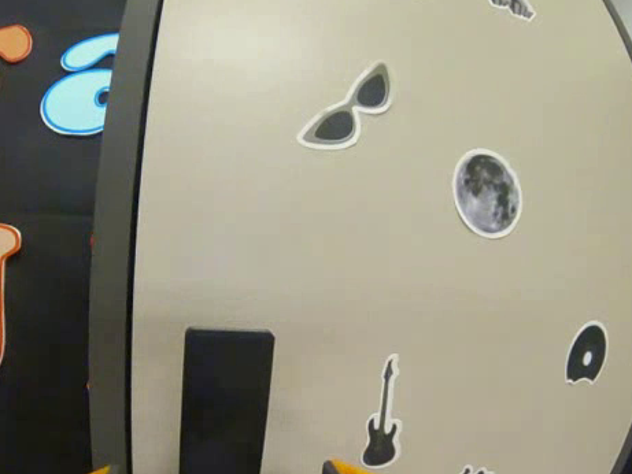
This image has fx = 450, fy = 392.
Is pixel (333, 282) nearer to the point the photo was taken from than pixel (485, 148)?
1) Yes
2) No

1

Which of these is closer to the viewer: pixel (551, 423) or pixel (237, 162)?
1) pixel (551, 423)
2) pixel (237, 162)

2

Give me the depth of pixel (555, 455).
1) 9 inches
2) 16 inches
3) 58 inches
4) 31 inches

1

